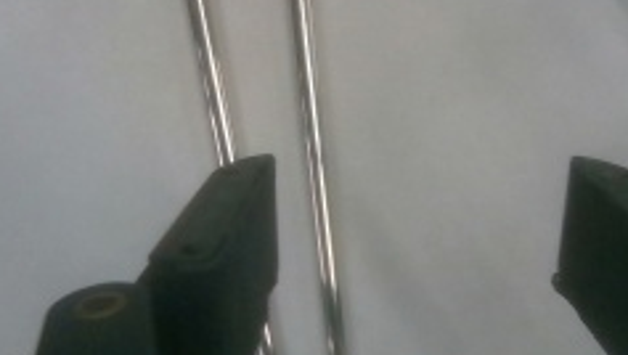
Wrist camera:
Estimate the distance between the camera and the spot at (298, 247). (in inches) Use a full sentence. From the lens, the spot at (298, 247) is about 6.7 inches away.
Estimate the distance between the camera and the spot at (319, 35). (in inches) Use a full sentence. From the lens, the spot at (319, 35) is about 7.2 inches away.
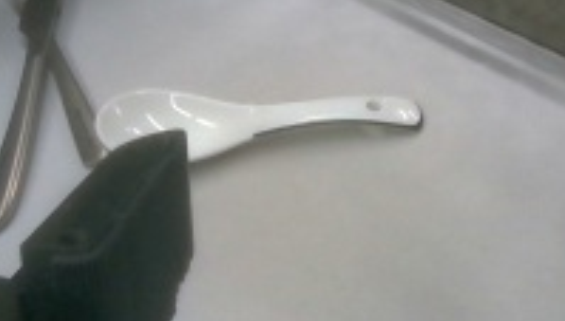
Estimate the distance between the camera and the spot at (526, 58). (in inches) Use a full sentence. From the lens, the spot at (526, 58) is about 10.4 inches away.
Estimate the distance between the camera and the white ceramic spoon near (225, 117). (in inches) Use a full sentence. From the lens, the white ceramic spoon near (225, 117) is about 10.6 inches away.
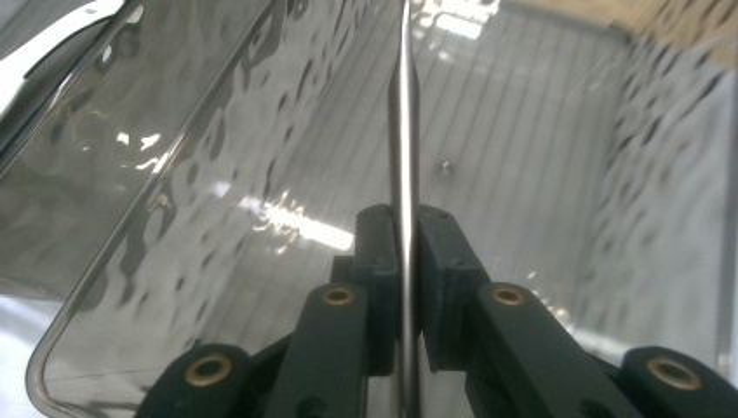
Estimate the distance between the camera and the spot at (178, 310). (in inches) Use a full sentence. From the lens, the spot at (178, 310) is about 4.9 inches away.
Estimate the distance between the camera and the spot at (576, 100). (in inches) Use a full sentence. From the lens, the spot at (576, 100) is about 8.0 inches away.
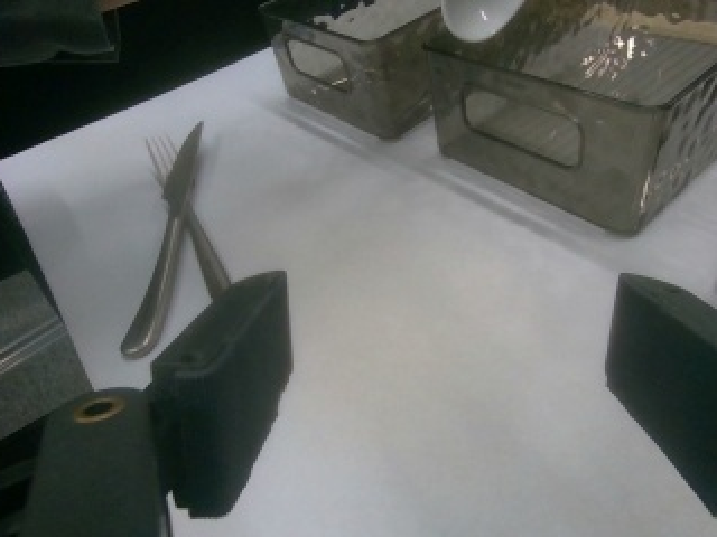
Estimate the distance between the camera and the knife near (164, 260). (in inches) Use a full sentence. From the lens, the knife near (164, 260) is about 12.5 inches away.
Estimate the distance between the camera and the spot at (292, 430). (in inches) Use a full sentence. From the lens, the spot at (292, 430) is about 8.5 inches away.
